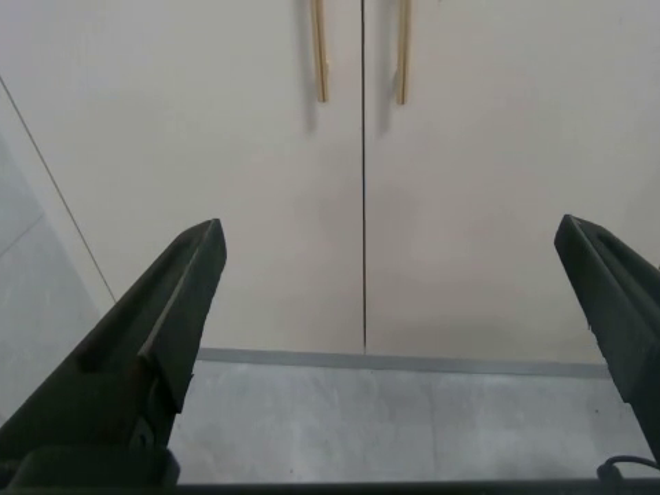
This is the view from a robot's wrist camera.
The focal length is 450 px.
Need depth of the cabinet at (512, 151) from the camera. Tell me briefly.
I'd say 51.4 centimeters.

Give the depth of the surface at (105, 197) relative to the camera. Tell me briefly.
About 61.3 centimeters from the camera.

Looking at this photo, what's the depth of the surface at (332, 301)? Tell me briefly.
The surface at (332, 301) sits about 70.2 centimeters away.

